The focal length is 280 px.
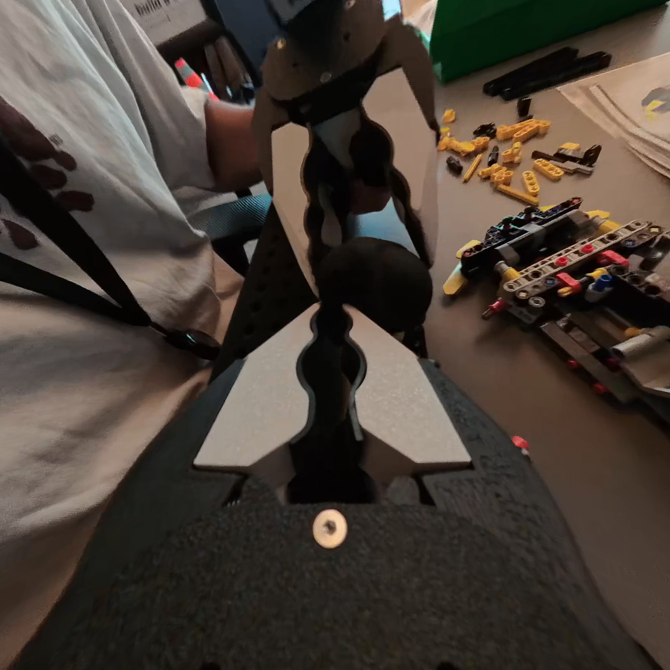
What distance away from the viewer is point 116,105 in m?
0.217

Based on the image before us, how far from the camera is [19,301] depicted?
14.4 cm

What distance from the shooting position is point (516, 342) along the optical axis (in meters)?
0.174

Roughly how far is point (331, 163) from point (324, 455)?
0.178 metres

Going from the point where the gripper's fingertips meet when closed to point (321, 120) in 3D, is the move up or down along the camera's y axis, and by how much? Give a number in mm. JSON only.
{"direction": "up", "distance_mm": 113}

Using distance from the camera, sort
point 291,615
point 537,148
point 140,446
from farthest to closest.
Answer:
point 537,148
point 140,446
point 291,615

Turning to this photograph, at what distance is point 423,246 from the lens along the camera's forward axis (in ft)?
0.429

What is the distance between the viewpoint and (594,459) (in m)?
0.133

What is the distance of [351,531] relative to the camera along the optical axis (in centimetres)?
4.9

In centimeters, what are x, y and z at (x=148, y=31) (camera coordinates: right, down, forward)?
(-28.2, -45.9, 42.5)

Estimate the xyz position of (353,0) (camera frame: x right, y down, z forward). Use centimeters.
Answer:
(1.0, -18.0, 15.1)

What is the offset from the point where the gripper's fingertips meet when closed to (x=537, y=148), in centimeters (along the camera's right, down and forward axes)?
(19.4, -16.3, 11.5)

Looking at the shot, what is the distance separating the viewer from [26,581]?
133 millimetres

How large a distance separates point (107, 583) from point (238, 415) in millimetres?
37

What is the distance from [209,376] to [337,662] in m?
0.207

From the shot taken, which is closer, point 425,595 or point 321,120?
point 425,595

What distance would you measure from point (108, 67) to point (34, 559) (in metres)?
0.334

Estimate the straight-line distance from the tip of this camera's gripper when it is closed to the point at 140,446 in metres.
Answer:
0.144

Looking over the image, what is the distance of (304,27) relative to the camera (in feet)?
0.522

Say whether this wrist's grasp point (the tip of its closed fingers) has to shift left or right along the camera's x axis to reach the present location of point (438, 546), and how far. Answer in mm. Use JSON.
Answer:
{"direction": "right", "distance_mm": 18}

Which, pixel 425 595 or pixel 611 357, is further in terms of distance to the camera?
pixel 611 357

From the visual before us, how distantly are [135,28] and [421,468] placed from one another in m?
0.419

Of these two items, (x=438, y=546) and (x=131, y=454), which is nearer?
(x=438, y=546)

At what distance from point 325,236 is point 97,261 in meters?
0.137

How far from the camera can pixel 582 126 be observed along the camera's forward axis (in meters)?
0.265

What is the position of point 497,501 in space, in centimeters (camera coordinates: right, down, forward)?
(3.3, 3.4, 5.7)

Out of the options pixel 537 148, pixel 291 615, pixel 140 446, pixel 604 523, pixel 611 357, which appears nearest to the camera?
pixel 291 615
